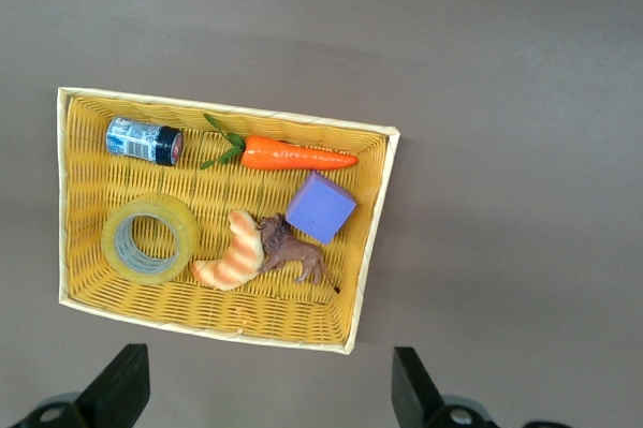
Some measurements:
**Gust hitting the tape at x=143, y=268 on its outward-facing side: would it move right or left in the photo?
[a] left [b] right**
b

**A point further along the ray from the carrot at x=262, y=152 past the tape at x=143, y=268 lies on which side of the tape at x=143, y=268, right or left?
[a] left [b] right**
a

